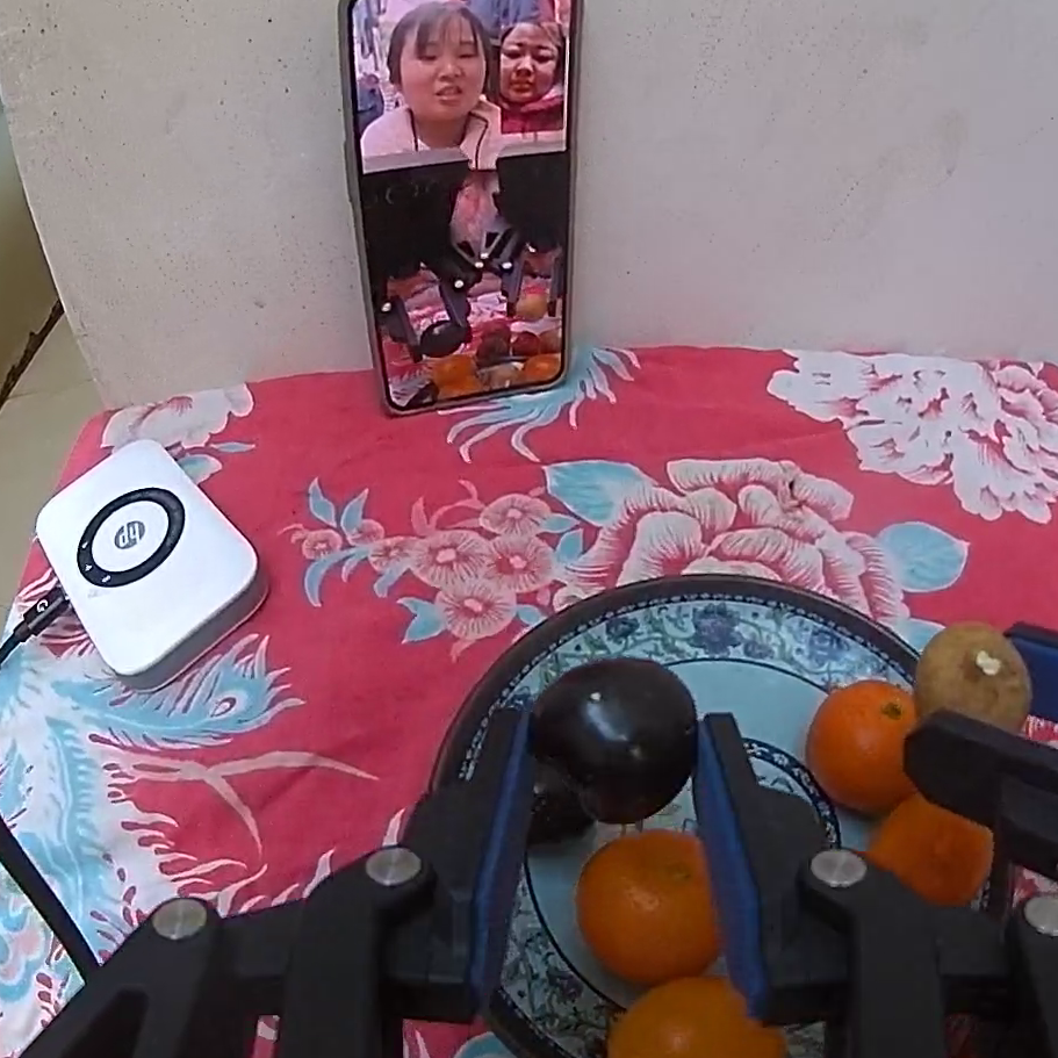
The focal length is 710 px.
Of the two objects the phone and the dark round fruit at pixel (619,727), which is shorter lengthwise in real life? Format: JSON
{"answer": "dark round fruit"}

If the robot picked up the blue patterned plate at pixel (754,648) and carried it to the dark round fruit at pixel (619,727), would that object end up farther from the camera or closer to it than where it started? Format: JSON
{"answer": "closer"}

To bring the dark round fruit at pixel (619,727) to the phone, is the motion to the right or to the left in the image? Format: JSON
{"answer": "left"}

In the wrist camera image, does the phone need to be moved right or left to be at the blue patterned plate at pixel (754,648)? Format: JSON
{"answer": "right"}

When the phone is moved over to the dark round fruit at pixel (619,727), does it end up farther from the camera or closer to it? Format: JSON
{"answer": "closer"}

